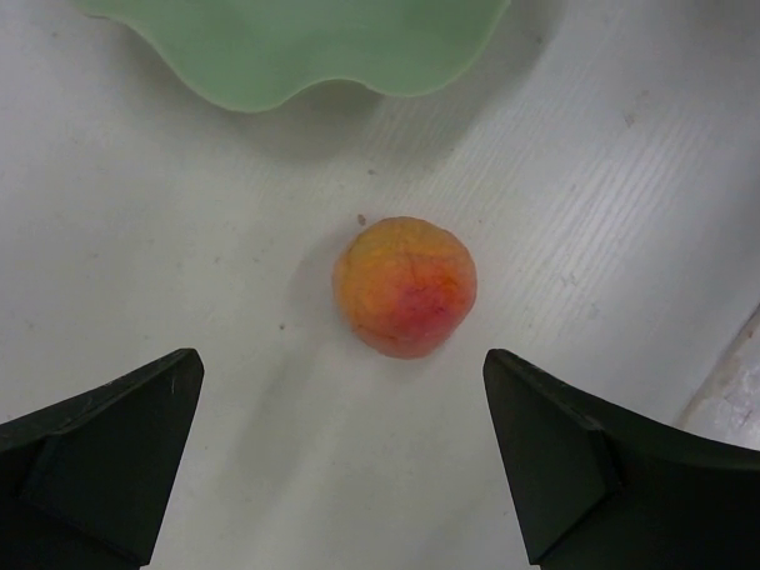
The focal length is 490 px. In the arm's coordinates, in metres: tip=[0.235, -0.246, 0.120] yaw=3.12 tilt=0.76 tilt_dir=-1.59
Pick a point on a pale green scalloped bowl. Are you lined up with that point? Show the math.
Pale green scalloped bowl: at (303, 49)
Going straight down, the gripper lands at: (345, 328)
Gap right in the image ≈ -0.017 m
Gap up in the image ≈ 0.117 m
Image right, in the arm's axes = (cos(yaw), sin(yaw)) = (cos(3.12), sin(3.12)) = (-1.000, 0.022)
Image up, in the arm's axes = (-sin(yaw), cos(yaw)) = (-0.022, -1.000)
Move = gap right · image right + gap up · image up = -0.017 · (-1.000, 0.022) + 0.117 · (-0.022, -1.000) = (0.014, -0.117) m
Goal = tip + move = (0.235, -0.246) + (0.014, -0.117) = (0.249, -0.363) m
Distance to move = √(0.014² + (-0.117)²) = 0.118 m
Lined up (within 0.02 m)? 0.118 ≥ 0.02, so no
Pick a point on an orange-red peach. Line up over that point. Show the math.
Orange-red peach: at (405, 286)
Going straight down, the gripper lands at: (345, 328)
Gap right in the image ≈ 0.024 m
Gap up in the image ≈ 0.019 m
Image right, in the arm's axes = (cos(yaw), sin(yaw)) = (cos(3.12), sin(3.12)) = (-1.000, 0.022)
Image up, in the arm's axes = (-sin(yaw), cos(yaw)) = (-0.022, -1.000)
Move = gap right · image right + gap up · image up = 0.024 · (-1.000, 0.022) + 0.019 · (-0.022, -1.000) = (-0.024, -0.018) m
Goal = tip + move = (0.235, -0.246) + (-0.024, -0.018) = (0.211, -0.264) m
Distance to move = √((-0.024)² + (-0.018)²) = 0.030 m
Already lined up (within 0.02 m)? 0.030 ≥ 0.02, so no
